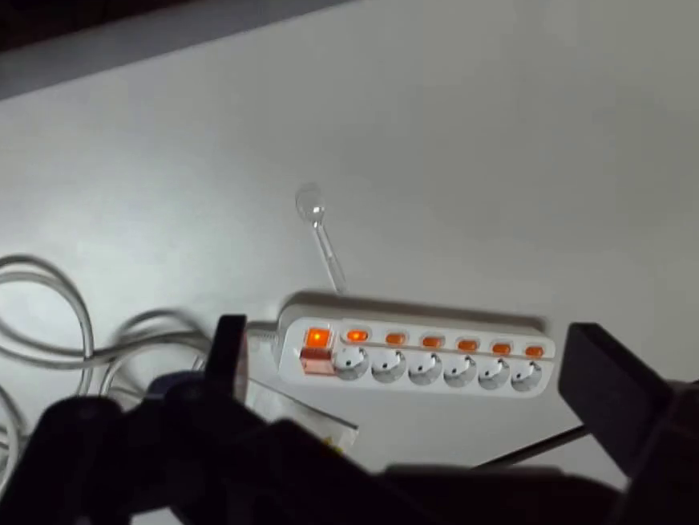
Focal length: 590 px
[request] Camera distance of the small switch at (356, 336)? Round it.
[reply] 23 inches.
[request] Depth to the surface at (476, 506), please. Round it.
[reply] 4 inches.
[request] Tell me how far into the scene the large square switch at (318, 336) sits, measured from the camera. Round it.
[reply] 23 inches.
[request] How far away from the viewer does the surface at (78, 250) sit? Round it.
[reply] 20 inches.
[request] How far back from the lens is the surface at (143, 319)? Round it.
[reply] 22 inches.
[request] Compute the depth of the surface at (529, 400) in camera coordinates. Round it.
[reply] 29 inches.
